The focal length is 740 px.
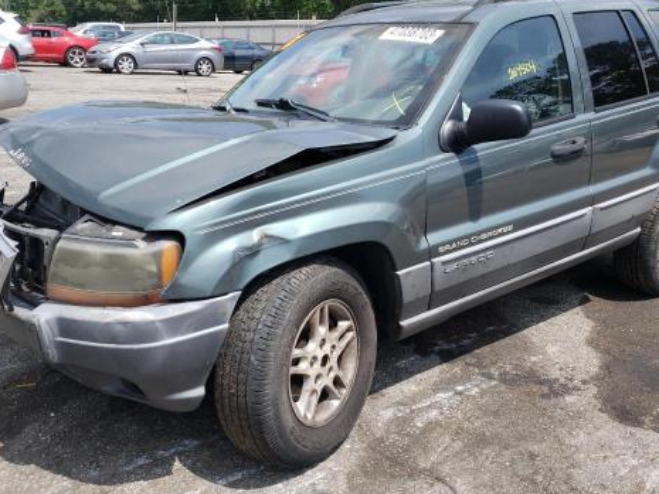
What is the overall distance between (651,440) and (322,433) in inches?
57.0

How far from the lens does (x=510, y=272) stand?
12.0 feet

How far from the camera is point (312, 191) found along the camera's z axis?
279 cm

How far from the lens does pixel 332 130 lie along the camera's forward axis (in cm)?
311

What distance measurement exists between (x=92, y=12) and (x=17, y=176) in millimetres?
78234

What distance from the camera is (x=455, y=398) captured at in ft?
11.5

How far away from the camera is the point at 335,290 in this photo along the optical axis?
285 centimetres

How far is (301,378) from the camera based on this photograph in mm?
2931

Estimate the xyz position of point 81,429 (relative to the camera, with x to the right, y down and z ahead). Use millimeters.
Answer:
(-1057, 780, 3208)

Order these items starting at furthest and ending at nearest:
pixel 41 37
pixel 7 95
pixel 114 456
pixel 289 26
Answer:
pixel 289 26 → pixel 41 37 → pixel 7 95 → pixel 114 456

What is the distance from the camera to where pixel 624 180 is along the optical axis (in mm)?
4198

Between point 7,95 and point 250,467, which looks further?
point 7,95

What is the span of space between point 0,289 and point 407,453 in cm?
171

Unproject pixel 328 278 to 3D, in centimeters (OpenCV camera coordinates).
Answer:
(0, 12, 281)

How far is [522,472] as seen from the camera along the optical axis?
9.67 feet

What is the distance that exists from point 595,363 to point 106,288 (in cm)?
263

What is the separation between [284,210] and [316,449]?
948 millimetres

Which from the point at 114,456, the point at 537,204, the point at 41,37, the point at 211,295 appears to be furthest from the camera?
the point at 41,37

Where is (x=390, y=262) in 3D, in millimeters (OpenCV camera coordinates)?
(254, 65, 3080)

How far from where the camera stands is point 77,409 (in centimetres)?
336

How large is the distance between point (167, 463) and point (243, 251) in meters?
1.00

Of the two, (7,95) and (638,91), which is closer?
(638,91)

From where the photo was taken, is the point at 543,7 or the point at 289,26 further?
the point at 289,26
